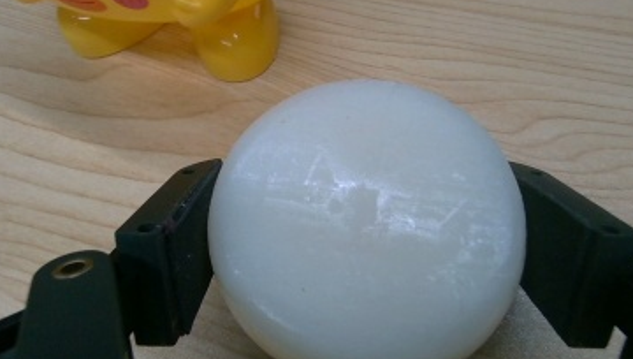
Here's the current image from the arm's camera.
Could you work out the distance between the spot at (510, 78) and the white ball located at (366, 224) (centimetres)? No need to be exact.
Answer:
9
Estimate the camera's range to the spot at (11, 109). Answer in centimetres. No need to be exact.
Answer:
14
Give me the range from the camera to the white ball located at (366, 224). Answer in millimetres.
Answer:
70
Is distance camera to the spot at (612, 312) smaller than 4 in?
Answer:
yes
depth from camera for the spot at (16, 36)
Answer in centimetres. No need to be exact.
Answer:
16
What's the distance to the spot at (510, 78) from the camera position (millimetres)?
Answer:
130
